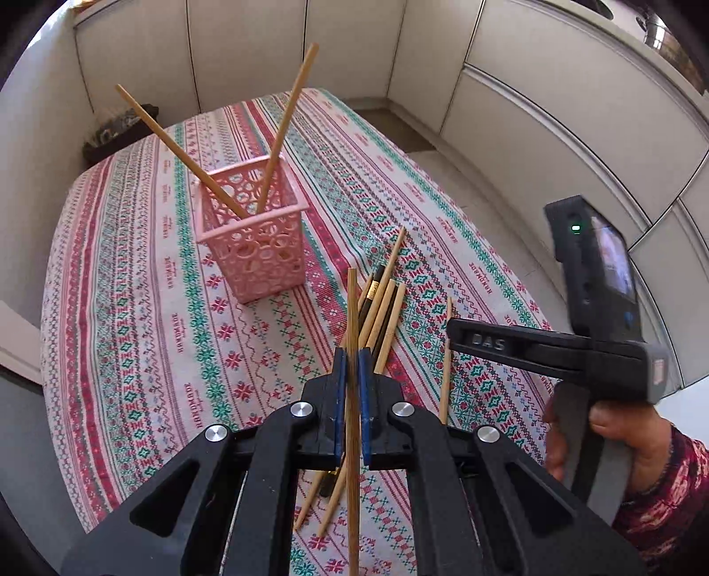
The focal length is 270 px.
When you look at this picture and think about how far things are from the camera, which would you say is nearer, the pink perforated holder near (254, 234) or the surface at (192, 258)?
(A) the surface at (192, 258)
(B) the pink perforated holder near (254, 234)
(B)
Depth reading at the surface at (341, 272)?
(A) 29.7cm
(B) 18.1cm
(A)
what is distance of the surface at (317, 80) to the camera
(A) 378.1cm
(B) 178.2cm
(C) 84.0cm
(C)
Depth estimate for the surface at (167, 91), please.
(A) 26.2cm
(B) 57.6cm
(B)
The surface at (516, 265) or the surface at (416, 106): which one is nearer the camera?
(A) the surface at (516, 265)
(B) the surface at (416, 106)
(A)
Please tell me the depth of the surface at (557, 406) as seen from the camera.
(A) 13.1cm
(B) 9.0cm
(A)
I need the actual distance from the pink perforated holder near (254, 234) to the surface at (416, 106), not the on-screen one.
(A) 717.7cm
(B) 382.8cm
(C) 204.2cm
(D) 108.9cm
(D)
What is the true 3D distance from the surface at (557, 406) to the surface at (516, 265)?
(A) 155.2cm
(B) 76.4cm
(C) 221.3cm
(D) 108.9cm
(B)
